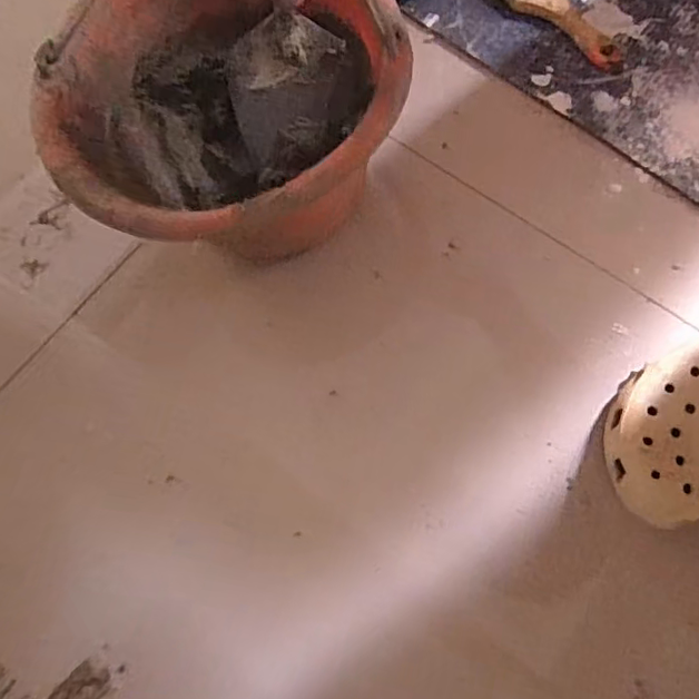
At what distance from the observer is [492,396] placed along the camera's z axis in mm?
520

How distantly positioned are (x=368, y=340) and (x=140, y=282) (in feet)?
0.650

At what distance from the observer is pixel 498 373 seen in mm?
524

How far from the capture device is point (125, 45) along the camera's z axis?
50.4cm

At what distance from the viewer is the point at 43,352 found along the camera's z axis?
1.848 ft

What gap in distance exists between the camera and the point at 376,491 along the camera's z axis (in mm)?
504

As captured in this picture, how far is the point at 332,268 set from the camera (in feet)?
1.811

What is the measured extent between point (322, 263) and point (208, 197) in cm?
11.0

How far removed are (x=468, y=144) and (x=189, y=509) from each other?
1.253 ft

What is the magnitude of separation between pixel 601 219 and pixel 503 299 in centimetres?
11.3

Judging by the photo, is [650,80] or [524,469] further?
[650,80]

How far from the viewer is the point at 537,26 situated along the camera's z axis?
0.579 m

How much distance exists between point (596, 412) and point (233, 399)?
288 millimetres

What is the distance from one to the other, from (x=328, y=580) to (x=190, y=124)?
37.7 cm

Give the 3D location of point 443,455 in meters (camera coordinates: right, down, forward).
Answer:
(0.075, 0.082, 0.509)

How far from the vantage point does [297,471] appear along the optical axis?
516mm

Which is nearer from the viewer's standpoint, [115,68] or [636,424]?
[636,424]

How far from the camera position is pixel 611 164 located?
54.4 cm

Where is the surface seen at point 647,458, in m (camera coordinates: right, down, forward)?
(0.211, 0.077, 0.446)

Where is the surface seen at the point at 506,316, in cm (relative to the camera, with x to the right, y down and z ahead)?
(13.3, -2.8, 53.4)
